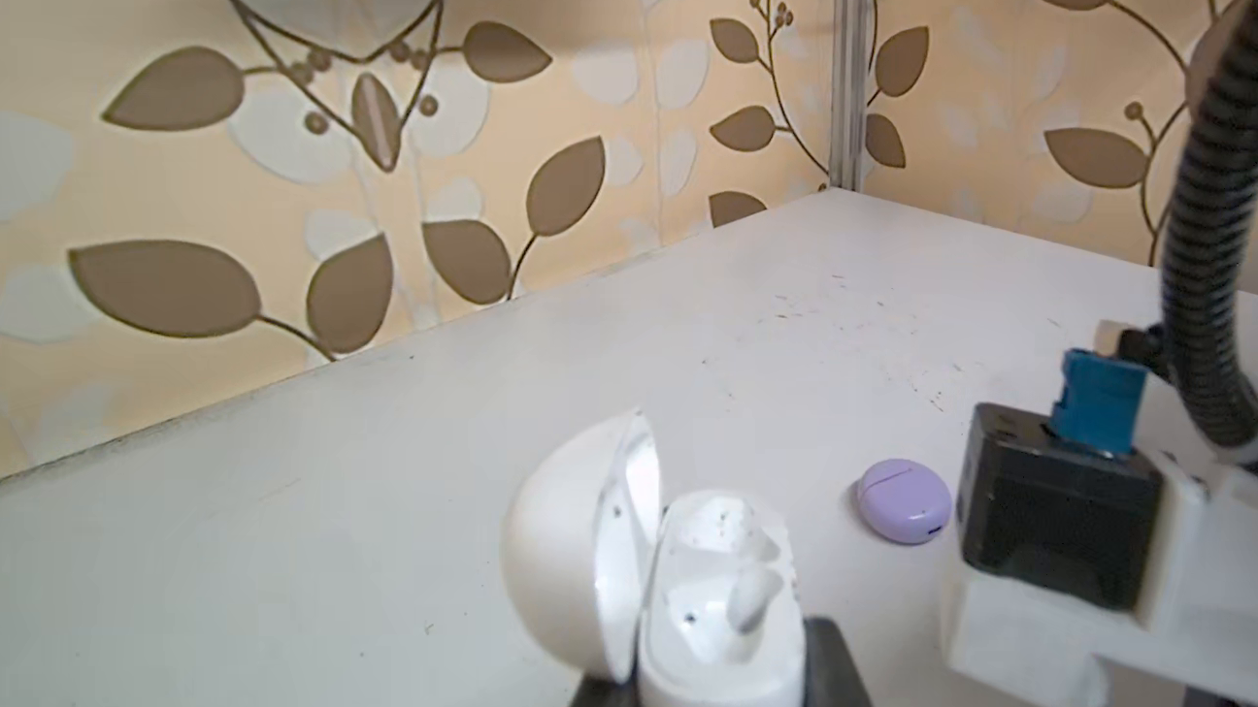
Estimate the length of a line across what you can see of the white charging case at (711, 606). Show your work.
Actual size ≈ 2.6 cm
Edges: (607, 679), (790, 553)
Size in pixels = √((790 − 607)² + (679 − 553)²) = 222 px
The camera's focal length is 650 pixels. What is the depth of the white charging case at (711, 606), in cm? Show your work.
Distance = focal length × actual size / size in pixels = 650 × 2.6 / 222 = 7.6 cm
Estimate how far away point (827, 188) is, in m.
0.959
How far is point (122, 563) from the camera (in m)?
0.361
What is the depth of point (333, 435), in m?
0.456
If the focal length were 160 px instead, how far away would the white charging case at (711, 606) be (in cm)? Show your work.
Distance = focal length × actual size / size in pixels = 160 × 2.6 / 222 = 1.9 cm
